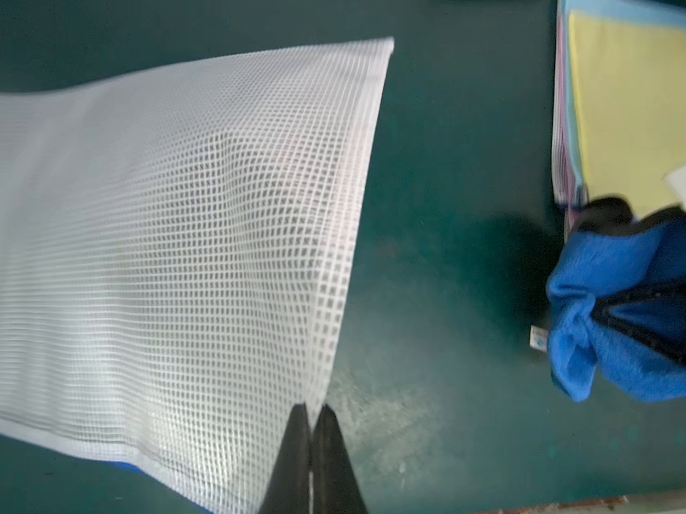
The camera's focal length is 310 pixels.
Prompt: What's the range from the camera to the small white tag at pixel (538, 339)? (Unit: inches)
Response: Approx. 14.2 inches

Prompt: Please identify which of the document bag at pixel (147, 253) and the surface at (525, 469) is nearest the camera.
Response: The document bag at pixel (147, 253)

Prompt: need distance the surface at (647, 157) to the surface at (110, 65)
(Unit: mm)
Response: Approx. 576 millimeters

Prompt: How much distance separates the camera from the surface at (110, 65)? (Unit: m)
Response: Approx. 0.253 meters

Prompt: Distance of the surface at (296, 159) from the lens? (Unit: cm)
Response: Approx. 11.7 centimeters

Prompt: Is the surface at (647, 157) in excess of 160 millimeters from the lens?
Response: Yes

